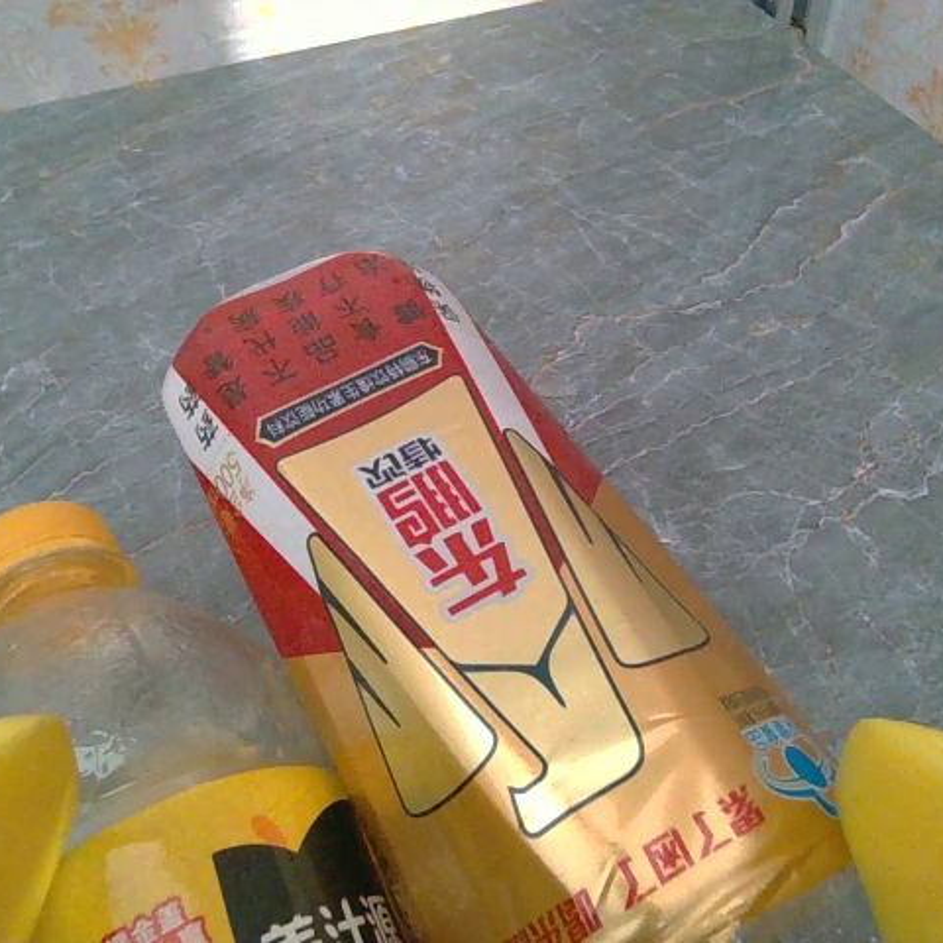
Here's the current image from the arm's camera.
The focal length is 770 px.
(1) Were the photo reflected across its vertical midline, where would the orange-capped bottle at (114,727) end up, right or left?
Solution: Right.
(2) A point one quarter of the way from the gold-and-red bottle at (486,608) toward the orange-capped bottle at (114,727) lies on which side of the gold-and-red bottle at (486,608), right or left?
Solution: Left.
